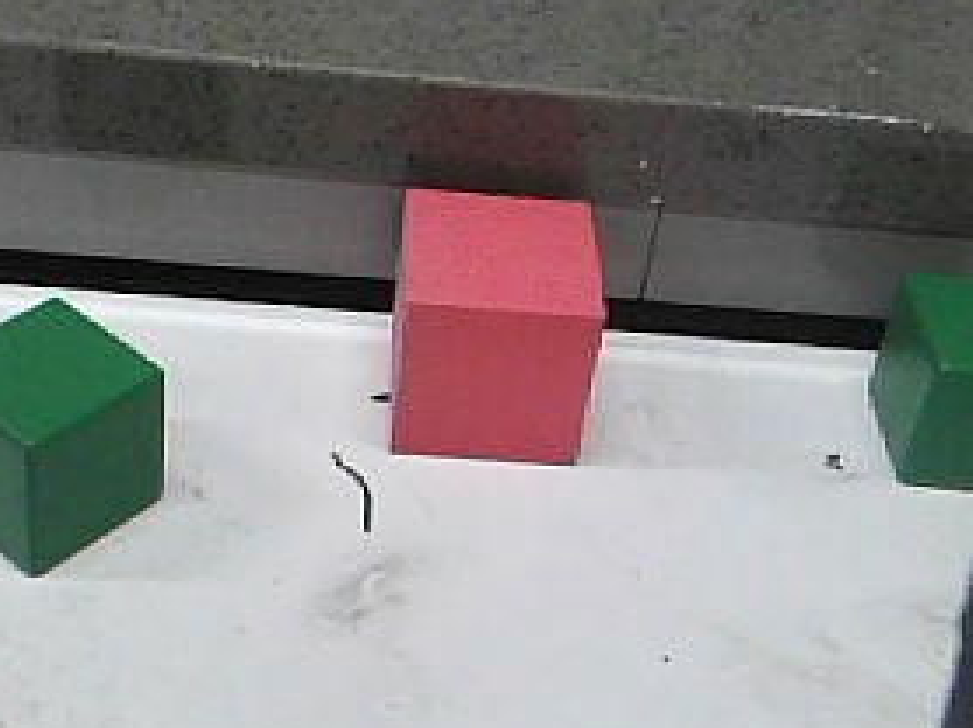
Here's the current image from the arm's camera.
the pink cube at (502, 309) width (real) (cm)	5.9
the pink cube at (502, 309) depth (from camera) (cm)	49.7
direct distance the pink cube at (502, 309)–the green cube at (43, 414) (cm)	13.3
